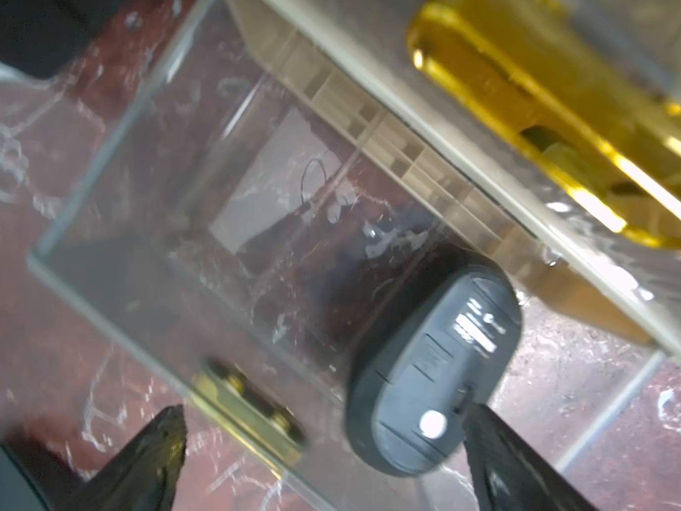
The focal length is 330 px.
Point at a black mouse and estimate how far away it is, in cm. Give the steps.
Position in the image: (432, 361)
Edges: (368, 462), (493, 262)
Span in the image = √((493 - 368)² + (462 - 262)²) = 236 px
True span ≈ 10.0 cm
Depth = focal length · true span / span in the image = 330 · 10.0 / 236 = 14.0 cm
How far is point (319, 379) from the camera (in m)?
0.18
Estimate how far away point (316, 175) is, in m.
0.18
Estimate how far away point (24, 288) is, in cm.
18.4
